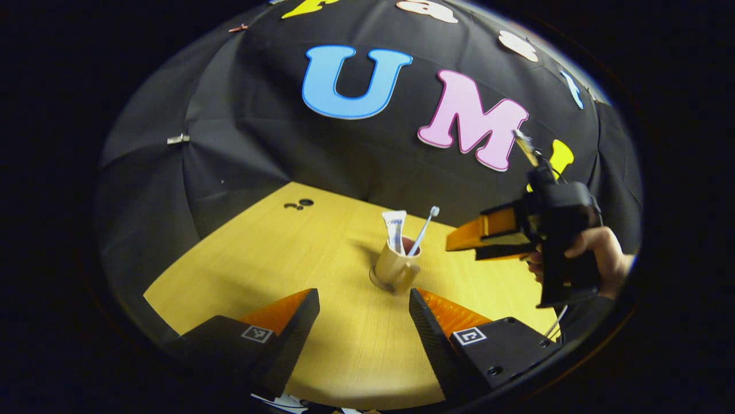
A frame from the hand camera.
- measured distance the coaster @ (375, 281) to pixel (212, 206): 0.651m.
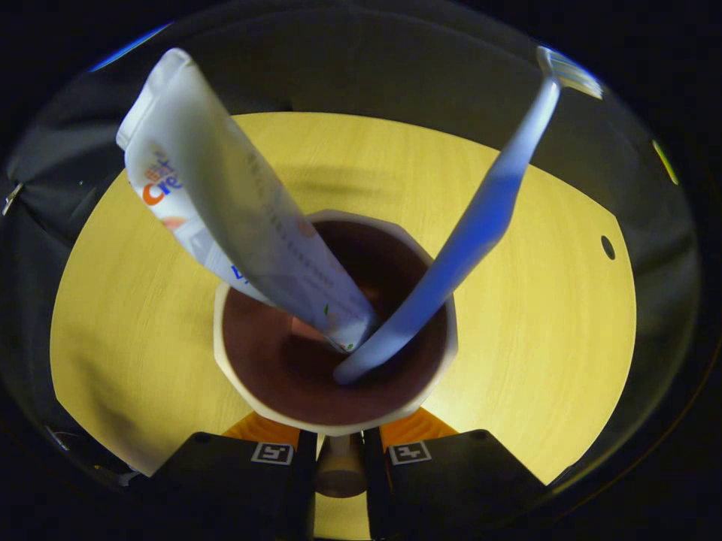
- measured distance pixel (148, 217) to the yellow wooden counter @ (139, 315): 0.162m.
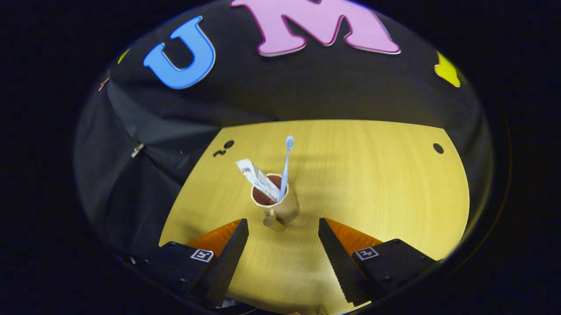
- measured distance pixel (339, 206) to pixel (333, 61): 0.412m.
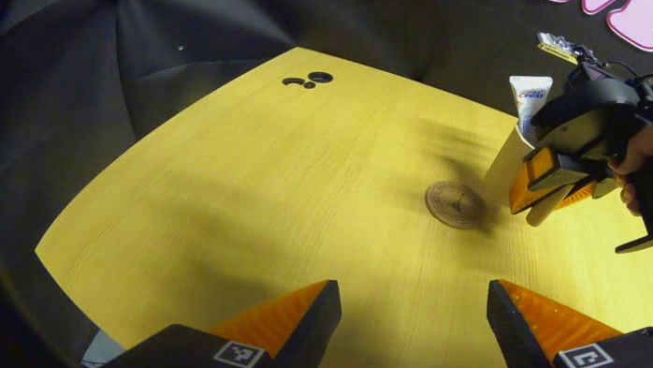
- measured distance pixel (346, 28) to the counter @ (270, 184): 0.448m.
